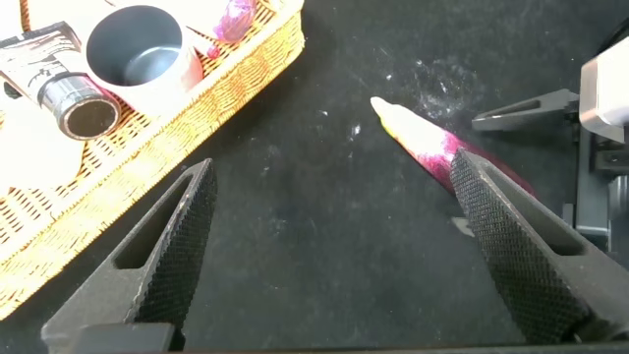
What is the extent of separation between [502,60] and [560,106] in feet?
0.376

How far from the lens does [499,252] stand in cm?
9.3

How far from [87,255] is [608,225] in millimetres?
397

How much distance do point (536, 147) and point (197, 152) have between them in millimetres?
327

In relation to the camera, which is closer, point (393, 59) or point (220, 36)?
point (220, 36)

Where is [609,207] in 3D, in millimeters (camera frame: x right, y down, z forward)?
(189, 20, 197)

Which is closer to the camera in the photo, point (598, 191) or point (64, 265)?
point (598, 191)

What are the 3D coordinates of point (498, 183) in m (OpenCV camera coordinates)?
(0.061, 0.002, 0.100)

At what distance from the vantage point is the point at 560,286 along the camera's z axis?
70mm

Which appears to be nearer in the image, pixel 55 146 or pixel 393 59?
pixel 55 146

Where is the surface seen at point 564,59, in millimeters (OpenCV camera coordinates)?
(268, -122, 329)

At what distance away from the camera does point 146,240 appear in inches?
3.13

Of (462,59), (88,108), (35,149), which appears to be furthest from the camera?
(462,59)

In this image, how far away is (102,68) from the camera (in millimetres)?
279

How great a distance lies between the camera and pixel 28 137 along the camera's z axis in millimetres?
280

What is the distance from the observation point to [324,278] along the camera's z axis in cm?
27.5

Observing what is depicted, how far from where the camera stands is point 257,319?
10.50 inches

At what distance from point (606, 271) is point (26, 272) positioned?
0.344 metres

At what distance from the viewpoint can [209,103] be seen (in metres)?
0.276

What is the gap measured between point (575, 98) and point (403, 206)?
0.500ft

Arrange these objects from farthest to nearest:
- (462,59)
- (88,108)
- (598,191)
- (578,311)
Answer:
(462,59), (88,108), (598,191), (578,311)

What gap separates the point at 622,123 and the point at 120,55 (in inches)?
14.78

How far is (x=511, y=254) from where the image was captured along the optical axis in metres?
0.088
